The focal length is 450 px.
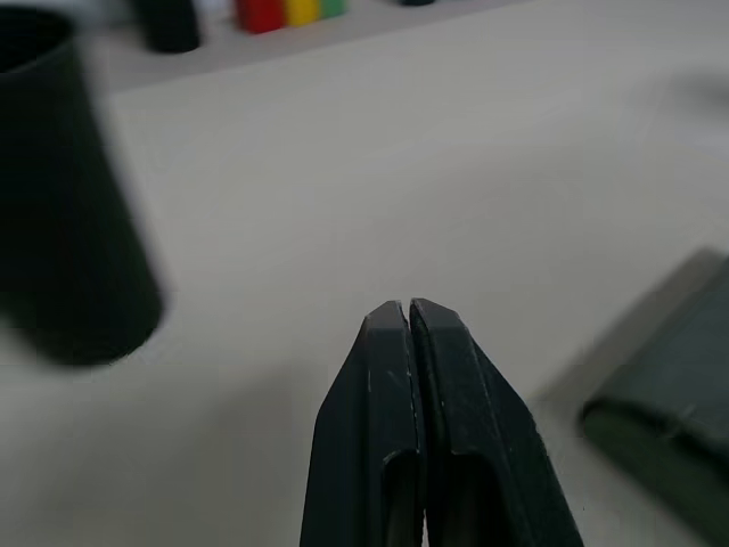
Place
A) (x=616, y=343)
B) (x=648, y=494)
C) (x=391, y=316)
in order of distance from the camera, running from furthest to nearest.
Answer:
(x=616, y=343), (x=648, y=494), (x=391, y=316)

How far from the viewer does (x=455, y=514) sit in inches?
2.44

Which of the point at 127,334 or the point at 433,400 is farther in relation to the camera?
the point at 127,334

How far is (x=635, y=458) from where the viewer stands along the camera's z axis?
14.1 centimetres

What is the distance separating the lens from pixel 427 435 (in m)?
0.064

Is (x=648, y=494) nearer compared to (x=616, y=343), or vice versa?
(x=648, y=494)

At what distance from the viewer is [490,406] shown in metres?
0.064

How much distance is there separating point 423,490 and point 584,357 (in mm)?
142

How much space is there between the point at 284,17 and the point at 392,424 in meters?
0.547

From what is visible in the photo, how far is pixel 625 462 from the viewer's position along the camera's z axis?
144 mm

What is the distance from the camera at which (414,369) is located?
7.2cm

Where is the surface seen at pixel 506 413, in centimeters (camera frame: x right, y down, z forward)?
(2.0, 2.0, 6.5)

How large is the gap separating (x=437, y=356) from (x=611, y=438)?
110 mm

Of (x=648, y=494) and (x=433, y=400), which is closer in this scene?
(x=433, y=400)

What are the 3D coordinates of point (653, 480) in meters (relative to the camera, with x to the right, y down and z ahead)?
(0.090, 0.064, 0.139)

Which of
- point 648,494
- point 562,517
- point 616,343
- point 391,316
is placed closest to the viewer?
point 562,517

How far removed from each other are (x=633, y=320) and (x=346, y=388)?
0.557ft

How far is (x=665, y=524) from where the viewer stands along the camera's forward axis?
137 millimetres

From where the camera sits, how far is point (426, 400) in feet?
0.221

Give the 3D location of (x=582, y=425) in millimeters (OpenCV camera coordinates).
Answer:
(76, 53, 156)

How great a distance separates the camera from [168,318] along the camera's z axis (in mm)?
204

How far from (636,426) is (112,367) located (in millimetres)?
194
